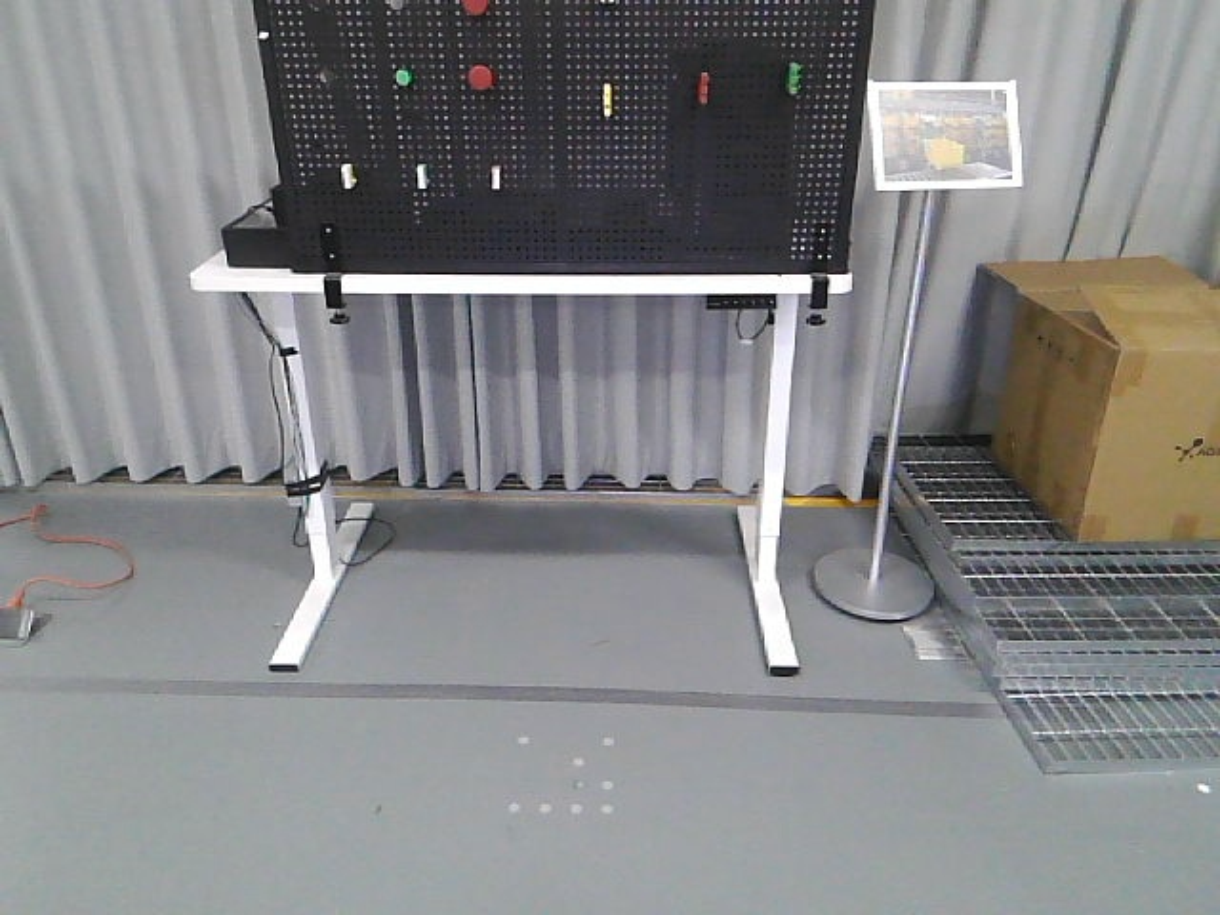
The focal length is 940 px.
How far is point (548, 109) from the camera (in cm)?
156.1
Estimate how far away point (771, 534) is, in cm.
217.1
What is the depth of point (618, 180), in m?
1.608
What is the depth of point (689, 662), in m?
2.045
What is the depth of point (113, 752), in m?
1.765
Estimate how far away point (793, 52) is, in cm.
153.9
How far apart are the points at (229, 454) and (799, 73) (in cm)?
200.9
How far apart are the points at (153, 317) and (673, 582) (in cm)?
159.8
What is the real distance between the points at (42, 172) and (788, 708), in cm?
222.5
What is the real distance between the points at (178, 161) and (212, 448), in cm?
80.3
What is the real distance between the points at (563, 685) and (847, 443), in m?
1.050
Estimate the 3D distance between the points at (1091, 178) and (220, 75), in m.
2.185
